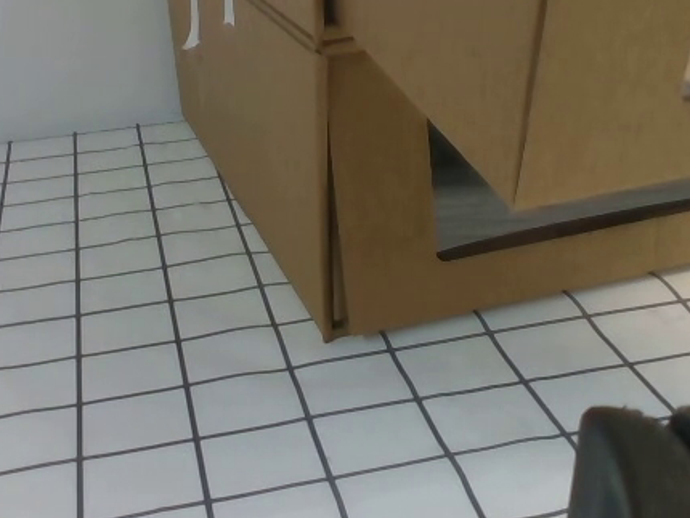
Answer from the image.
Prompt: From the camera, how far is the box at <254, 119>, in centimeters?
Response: 50.6 cm

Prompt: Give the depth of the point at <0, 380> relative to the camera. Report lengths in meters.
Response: 0.433 m

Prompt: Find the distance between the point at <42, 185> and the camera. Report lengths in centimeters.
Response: 63.1 cm

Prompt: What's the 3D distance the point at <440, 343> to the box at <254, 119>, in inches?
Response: 6.1 in

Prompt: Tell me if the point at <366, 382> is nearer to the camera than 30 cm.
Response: no

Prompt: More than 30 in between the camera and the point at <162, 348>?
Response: no

